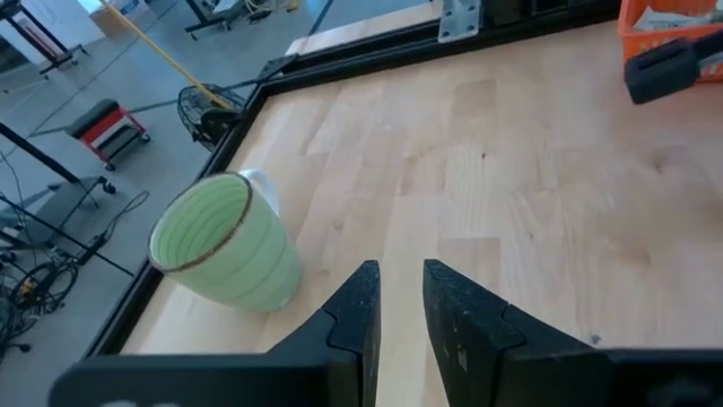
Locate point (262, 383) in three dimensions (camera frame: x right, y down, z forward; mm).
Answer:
(-10, 17, 35)

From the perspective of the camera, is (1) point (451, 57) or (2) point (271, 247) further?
(1) point (451, 57)

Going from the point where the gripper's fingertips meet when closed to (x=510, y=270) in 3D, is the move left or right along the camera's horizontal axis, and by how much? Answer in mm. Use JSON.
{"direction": "right", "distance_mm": 95}

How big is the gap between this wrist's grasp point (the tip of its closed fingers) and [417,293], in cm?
17.8

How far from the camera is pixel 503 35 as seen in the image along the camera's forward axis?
1.434ft

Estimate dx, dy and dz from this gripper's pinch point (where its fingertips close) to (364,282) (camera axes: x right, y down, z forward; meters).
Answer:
(-0.010, -0.001, -0.021)

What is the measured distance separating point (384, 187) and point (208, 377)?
1.091 feet

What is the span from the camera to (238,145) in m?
0.520

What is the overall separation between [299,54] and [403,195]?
0.416 metres

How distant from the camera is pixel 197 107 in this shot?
1.587m

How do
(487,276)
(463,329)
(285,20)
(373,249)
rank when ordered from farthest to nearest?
1. (285,20)
2. (373,249)
3. (487,276)
4. (463,329)

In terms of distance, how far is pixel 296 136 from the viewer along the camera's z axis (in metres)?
0.484

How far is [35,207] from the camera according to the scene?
2.544 meters

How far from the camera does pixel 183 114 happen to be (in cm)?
166.7

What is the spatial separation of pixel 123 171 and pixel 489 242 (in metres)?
3.079

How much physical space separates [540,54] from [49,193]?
3321 mm

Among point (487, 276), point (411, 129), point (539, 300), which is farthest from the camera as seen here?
point (411, 129)

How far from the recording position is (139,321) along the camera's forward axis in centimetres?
36.8

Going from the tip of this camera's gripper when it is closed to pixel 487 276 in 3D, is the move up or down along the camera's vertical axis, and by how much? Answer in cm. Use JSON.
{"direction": "down", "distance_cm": 3.1}

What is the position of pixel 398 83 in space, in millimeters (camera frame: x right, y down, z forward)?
(44, -161, 475)

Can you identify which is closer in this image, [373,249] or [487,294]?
[487,294]

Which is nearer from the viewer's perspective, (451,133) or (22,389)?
(451,133)

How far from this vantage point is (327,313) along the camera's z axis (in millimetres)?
72

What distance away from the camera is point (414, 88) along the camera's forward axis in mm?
454

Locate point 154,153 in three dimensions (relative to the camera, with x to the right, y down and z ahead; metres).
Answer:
(-1.571, -0.405, 2.717)

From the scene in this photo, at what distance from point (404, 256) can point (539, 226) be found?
0.349ft

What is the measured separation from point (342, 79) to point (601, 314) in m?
0.438
